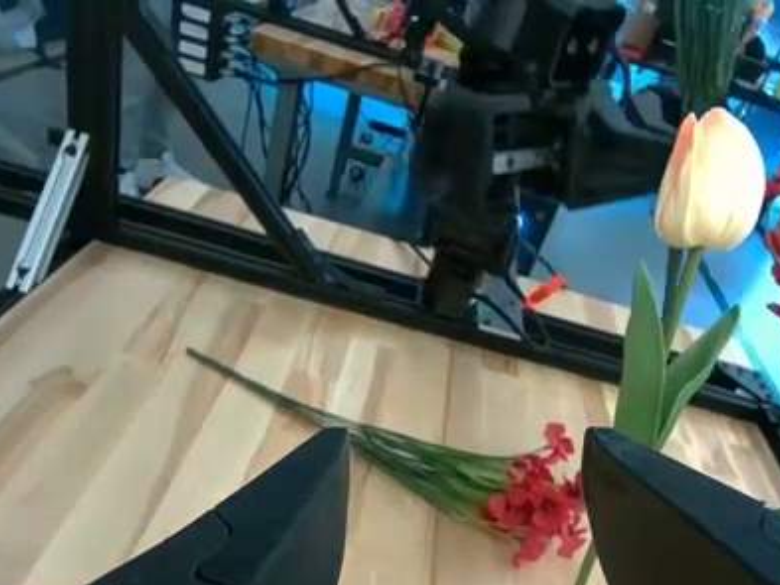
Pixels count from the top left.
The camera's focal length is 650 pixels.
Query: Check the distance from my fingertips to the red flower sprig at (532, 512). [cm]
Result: 36.6 centimeters
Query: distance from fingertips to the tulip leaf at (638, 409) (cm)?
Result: 14.5 centimeters
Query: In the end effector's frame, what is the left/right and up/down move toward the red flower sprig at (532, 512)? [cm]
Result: Right by 6.7 centimeters and down by 21.2 centimeters
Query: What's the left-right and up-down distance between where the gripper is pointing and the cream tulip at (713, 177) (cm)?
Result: Right by 8.2 centimeters and up by 3.5 centimeters
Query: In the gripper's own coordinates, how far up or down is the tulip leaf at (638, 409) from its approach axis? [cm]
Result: Down by 4.8 centimeters
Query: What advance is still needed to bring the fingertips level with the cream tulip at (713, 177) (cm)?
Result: 11.6 centimeters
